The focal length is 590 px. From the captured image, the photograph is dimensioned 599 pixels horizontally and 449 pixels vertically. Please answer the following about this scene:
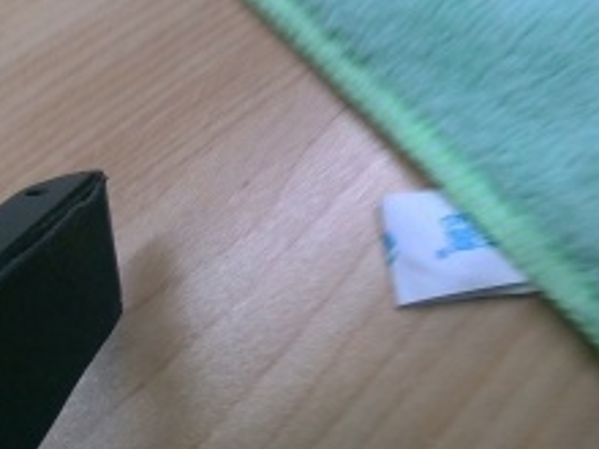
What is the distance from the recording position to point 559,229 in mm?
108

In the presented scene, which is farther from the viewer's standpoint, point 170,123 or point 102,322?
point 170,123

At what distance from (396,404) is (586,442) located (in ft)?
0.11

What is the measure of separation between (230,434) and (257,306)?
0.02m

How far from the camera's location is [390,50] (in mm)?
121

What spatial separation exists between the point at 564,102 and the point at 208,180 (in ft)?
0.24

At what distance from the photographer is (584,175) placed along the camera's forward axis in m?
0.11

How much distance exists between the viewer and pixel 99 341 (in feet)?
0.29

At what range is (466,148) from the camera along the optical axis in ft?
0.37

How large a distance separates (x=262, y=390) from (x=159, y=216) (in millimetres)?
38

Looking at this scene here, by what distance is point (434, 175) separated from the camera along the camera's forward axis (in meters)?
0.11

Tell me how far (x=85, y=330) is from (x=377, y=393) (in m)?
0.05

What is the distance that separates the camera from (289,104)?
0.12 meters

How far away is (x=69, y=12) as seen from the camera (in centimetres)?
12.8

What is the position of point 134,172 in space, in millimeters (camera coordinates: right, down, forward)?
(-32, -10, 117)

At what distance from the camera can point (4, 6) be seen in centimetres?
13.0

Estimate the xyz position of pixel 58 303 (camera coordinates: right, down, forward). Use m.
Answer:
(-0.030, 0.010, 0.077)

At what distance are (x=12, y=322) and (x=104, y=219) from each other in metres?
0.02

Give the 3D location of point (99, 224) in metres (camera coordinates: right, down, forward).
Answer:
(-0.028, 0.000, 0.087)

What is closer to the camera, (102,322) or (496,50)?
(102,322)

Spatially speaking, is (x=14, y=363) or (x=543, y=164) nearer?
(x=14, y=363)
